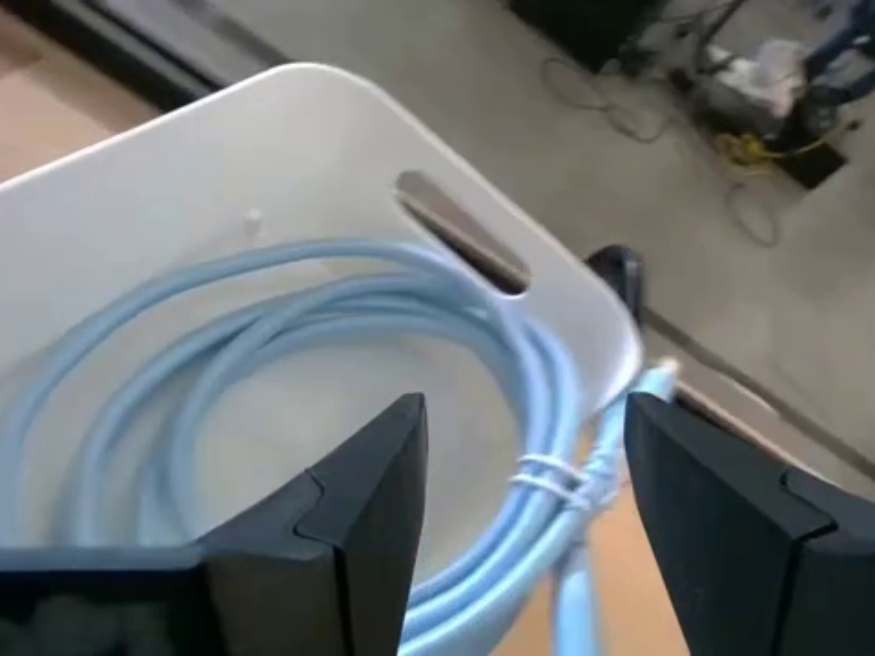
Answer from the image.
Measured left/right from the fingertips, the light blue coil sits 3.0cm left.
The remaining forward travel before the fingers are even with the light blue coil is 9.5cm.
